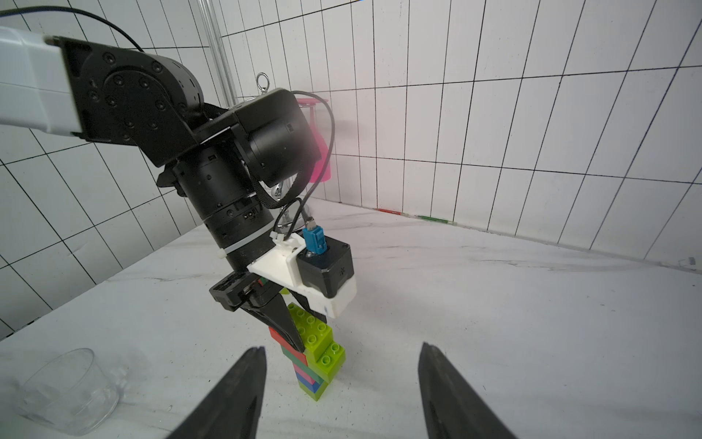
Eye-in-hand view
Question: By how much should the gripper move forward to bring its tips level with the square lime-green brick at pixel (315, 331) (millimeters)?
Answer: 130 millimeters.

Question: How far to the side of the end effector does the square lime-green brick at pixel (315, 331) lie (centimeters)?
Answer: 3.1 centimeters to the left.

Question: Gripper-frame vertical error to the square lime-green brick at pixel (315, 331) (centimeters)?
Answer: 13.8 centimeters down.

